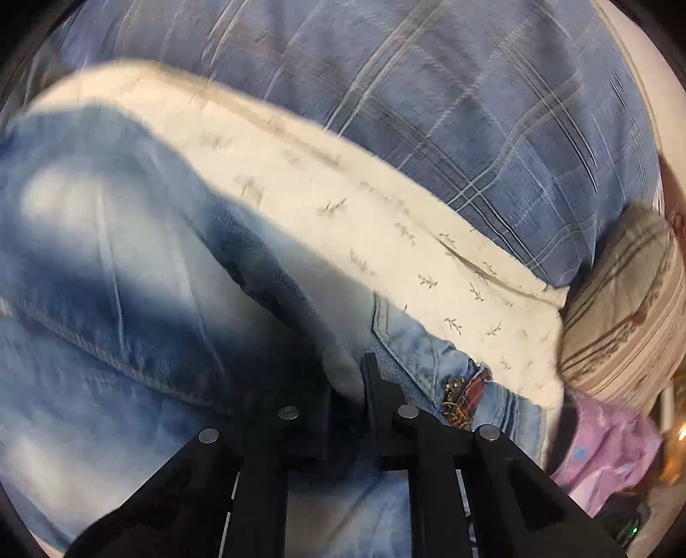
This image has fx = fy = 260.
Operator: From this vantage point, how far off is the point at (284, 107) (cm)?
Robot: 16.2 cm
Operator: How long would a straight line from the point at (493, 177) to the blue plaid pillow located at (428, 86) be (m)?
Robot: 0.097 m
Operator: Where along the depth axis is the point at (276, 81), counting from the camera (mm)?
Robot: 148 mm
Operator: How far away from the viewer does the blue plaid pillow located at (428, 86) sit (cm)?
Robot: 15.1 cm
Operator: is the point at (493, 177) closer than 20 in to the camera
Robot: yes
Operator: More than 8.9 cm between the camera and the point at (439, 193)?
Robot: yes
